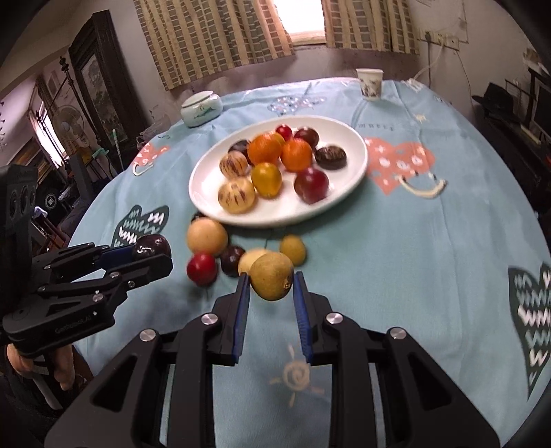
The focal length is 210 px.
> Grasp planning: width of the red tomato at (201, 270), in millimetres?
32 mm or so.
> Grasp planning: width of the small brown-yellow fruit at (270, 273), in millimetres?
24 mm or so.
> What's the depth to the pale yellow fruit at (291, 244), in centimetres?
Estimated at 19.6 cm.
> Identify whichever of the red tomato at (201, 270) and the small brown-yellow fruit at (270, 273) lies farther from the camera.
That's the red tomato.
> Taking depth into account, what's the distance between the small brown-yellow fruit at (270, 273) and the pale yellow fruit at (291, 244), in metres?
Roughly 0.086 m.
